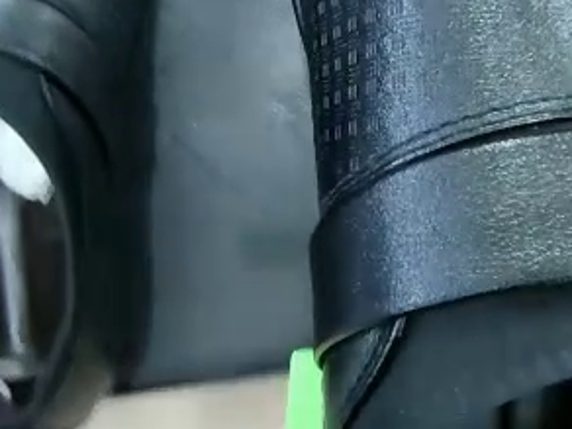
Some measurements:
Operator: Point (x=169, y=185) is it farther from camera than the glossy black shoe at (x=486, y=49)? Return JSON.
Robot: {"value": true}
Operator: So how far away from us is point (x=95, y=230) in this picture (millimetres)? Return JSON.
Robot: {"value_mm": 212}
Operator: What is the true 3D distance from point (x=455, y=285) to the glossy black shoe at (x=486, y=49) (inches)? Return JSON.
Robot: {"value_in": 1.4}
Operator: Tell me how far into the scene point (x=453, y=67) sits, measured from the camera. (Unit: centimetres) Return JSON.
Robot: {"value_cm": 10.3}
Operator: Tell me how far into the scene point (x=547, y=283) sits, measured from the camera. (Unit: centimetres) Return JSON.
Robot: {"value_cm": 9.2}
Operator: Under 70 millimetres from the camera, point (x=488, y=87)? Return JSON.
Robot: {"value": false}
